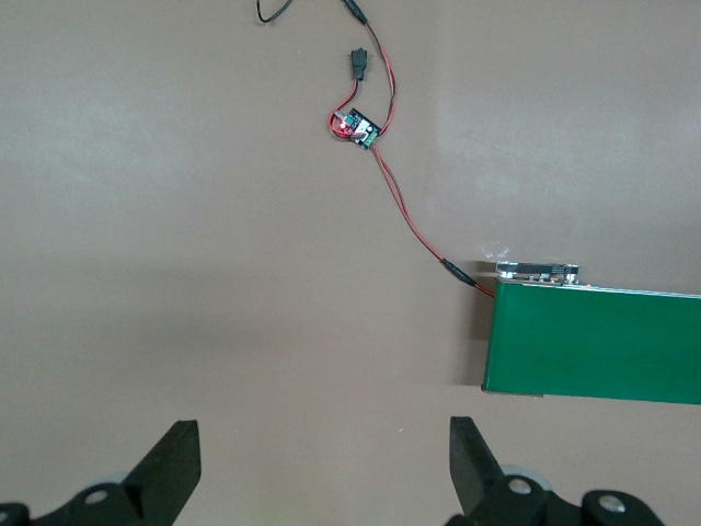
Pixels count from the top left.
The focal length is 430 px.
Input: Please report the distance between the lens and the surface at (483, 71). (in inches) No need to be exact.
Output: 23 in.
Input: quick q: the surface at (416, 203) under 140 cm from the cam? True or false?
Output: True.
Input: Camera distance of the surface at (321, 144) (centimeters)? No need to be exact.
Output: 59 cm.
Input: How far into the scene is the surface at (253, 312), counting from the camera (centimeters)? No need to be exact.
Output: 62 cm.
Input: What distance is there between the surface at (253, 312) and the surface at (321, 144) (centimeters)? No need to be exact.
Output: 26 cm.
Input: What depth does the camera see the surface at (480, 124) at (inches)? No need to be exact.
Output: 23 in.
